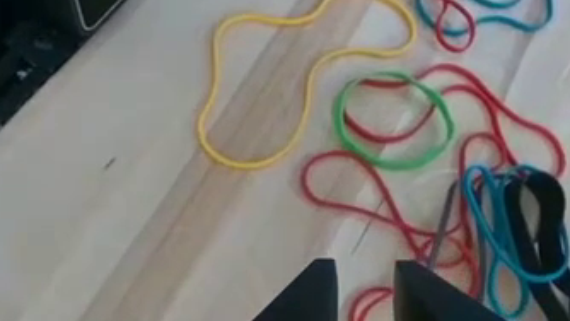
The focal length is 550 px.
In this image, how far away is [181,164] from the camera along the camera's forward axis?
0.804ft

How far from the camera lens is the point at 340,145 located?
26.6cm

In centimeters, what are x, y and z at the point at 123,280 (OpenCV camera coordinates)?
(-6.3, 4.8, 22.1)

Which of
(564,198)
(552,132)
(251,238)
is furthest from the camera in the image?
(552,132)

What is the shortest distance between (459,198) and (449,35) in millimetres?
97

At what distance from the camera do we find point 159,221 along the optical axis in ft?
0.766

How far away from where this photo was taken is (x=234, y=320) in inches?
8.83

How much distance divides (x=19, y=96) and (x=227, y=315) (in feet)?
0.411

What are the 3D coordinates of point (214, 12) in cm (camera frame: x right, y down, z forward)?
(-3.4, -7.2, 27.9)

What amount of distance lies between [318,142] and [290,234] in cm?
4.8

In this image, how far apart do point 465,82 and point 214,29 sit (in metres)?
0.135

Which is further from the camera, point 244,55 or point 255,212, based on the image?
point 244,55

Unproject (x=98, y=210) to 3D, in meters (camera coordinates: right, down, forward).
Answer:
(-0.075, 0.021, 0.230)

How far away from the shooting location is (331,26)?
0.959 ft

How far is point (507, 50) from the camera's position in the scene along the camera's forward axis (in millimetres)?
316

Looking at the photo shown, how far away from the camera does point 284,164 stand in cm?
25.6

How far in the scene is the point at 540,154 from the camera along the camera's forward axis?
0.961 feet

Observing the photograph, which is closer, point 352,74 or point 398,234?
point 398,234

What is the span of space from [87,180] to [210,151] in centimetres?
5.2

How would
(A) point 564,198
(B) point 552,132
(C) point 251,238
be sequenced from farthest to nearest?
(B) point 552,132, (A) point 564,198, (C) point 251,238

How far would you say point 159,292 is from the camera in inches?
8.75

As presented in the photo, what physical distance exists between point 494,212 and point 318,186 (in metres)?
0.092

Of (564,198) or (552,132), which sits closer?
(564,198)
